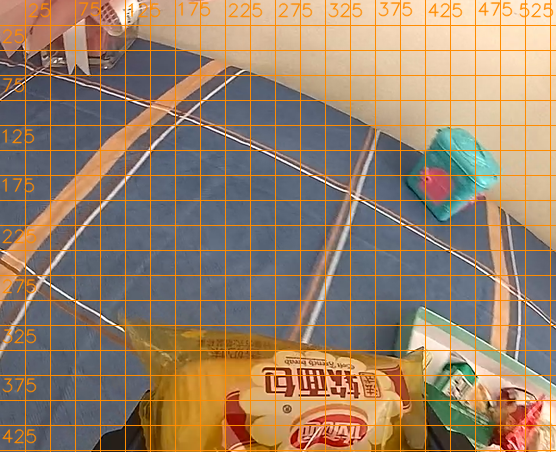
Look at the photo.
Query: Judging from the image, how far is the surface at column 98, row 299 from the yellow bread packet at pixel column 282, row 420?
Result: 20.6 centimetres.
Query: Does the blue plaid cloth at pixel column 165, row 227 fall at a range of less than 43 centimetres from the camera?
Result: Yes.
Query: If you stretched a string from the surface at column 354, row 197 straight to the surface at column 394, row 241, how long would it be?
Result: 6.1 centimetres.
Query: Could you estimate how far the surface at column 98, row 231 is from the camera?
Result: 26.7 centimetres.
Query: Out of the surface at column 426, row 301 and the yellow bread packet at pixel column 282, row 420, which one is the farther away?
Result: The surface at column 426, row 301.
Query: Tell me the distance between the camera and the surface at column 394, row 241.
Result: 35.1 centimetres.
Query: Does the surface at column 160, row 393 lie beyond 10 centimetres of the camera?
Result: No.
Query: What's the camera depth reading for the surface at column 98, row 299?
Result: 23.4 centimetres.
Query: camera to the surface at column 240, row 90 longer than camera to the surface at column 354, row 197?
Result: Yes.
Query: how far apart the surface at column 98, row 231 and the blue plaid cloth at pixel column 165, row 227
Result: 5.5 centimetres.
